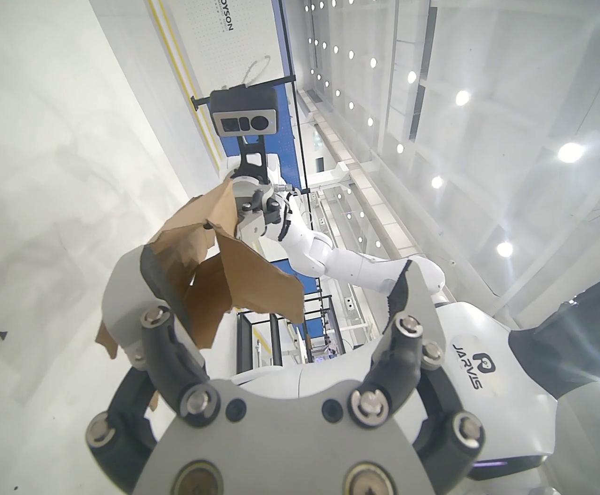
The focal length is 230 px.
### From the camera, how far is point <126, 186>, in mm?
About 344 millimetres

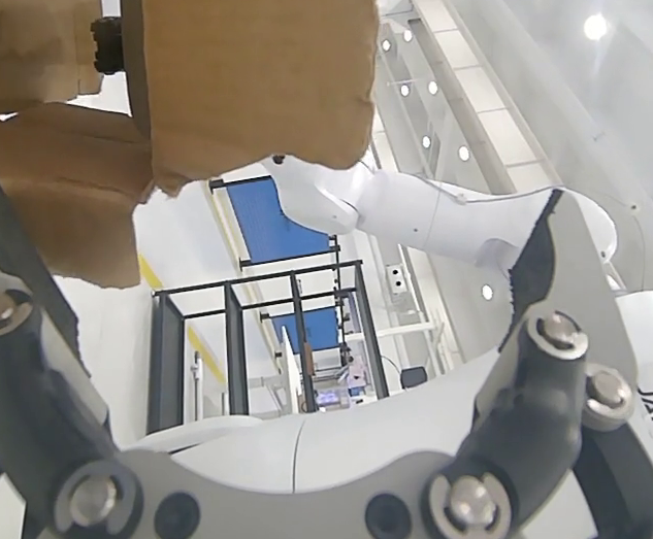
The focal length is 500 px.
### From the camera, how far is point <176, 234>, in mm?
About 3173 millimetres

